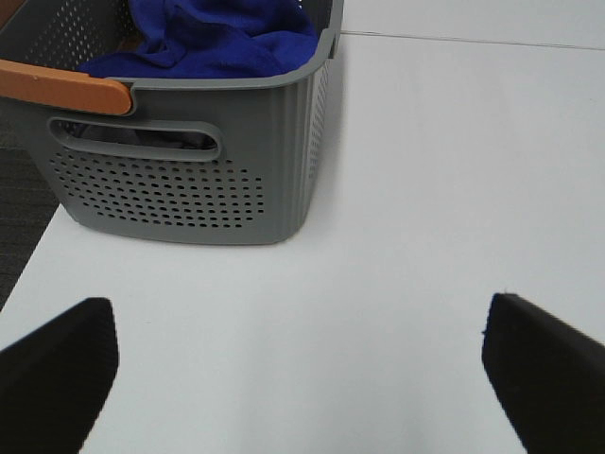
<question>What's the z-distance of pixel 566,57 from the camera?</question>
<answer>26.0 inches from the camera.</answer>
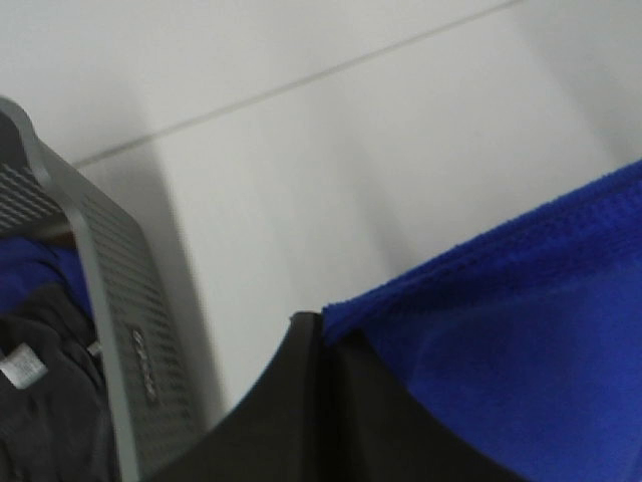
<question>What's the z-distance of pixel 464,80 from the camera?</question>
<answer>20.7 inches from the camera.</answer>
